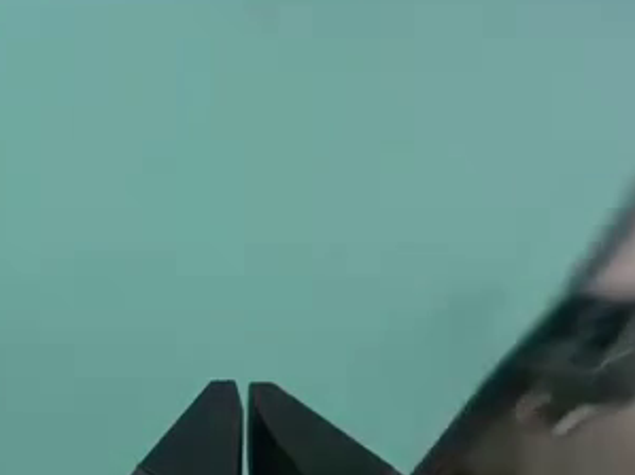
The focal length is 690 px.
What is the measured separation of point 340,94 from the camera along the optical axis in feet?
0.955

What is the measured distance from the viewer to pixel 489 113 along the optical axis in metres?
0.339

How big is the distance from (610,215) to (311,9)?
0.195 meters

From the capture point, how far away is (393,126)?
30.6 centimetres

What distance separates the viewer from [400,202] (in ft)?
1.006

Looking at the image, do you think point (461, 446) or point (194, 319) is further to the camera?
point (461, 446)

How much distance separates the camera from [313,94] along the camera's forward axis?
283 mm

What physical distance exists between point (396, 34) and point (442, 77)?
30mm

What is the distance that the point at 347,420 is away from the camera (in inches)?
11.22

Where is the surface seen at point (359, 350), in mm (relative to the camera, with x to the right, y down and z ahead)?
(16, 47, 291)

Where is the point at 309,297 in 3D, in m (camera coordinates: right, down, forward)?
(-0.004, 0.024, 0.278)

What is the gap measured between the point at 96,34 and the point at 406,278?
16.1cm

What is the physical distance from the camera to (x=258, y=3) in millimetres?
270

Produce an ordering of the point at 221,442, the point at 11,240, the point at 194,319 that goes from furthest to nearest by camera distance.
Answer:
the point at 194,319, the point at 11,240, the point at 221,442

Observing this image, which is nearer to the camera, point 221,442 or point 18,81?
point 221,442

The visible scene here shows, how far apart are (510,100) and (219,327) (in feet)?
0.594

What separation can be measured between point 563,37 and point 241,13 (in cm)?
17.8

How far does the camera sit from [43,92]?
221 mm

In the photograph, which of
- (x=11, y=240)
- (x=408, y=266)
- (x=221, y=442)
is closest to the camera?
(x=221, y=442)

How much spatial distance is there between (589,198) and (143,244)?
0.238m

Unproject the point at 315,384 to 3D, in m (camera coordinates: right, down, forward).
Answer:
(-0.002, 0.059, 0.277)

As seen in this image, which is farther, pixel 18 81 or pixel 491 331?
pixel 491 331

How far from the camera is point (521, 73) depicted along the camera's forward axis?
1.152ft
